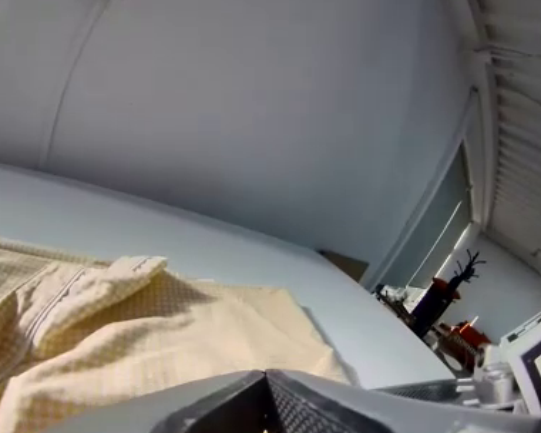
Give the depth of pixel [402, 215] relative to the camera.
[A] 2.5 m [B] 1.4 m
[B] 1.4 m
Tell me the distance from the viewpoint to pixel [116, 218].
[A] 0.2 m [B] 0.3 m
[B] 0.3 m
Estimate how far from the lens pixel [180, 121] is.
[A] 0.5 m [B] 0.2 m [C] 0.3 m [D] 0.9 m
[A] 0.5 m
